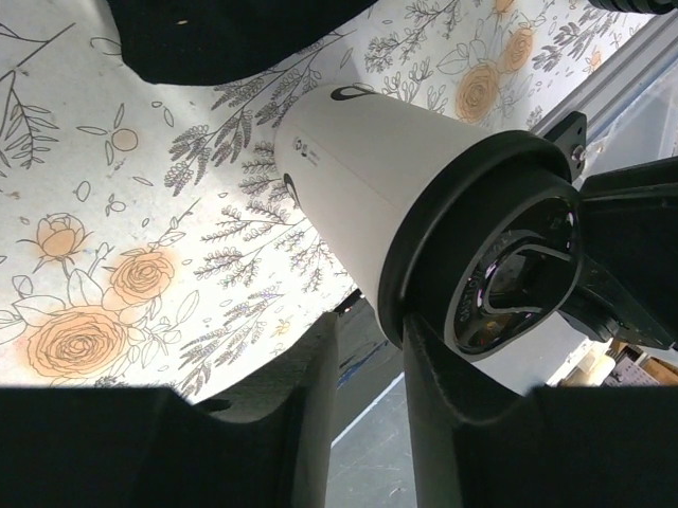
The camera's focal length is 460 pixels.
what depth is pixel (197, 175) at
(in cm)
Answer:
20.9 cm
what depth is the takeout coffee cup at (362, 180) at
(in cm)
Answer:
15.7 cm
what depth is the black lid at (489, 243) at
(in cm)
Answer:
12.7 cm
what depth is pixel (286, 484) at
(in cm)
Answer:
6.6 cm
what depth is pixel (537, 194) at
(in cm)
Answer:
12.8 cm
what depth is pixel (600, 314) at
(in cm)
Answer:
26.5 cm
